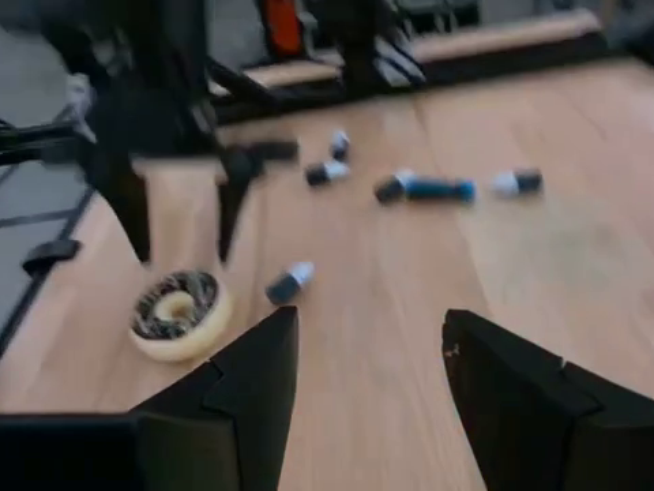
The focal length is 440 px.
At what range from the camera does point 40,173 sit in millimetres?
2395

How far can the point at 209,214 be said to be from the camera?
483 millimetres

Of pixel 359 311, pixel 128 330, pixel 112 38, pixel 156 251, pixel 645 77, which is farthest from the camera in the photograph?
pixel 645 77

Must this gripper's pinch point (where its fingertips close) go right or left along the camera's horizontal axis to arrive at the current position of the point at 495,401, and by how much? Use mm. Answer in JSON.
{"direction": "right", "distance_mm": 20}

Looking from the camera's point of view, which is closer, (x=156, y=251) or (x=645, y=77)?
(x=156, y=251)

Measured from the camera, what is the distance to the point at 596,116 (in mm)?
499

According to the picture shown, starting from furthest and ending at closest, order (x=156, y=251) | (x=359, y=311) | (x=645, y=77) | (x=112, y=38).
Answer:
(x=645, y=77) → (x=156, y=251) → (x=359, y=311) → (x=112, y=38)

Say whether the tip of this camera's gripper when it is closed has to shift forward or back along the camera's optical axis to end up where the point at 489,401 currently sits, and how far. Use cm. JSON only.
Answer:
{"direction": "back", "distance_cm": 2.8}

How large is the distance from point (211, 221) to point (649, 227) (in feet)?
1.346

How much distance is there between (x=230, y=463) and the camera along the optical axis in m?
0.057

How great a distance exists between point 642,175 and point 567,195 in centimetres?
7.6

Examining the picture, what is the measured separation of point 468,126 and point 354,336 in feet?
1.047

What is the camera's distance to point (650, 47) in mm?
562

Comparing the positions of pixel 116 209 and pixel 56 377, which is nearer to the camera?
pixel 116 209

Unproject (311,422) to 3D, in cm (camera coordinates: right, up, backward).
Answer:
(-1.1, -11.9, -29.6)

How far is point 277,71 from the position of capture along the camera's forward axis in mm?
698

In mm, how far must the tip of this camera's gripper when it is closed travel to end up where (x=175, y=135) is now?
235

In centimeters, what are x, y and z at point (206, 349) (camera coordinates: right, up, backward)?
(-9.7, -8.4, -35.2)

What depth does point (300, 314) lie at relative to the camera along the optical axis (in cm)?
36.4

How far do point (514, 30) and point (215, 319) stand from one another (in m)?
0.634

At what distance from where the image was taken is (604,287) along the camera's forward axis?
1.095 ft

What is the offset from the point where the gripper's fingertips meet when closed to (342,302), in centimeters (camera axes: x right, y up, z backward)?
(0.2, -2.8, -25.7)

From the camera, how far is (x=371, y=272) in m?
0.385

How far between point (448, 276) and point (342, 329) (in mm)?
100

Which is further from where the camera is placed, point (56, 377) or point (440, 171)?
point (440, 171)

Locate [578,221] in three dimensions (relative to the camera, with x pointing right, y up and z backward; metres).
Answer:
(0.222, 0.021, -0.387)

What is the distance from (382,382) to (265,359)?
0.820 ft
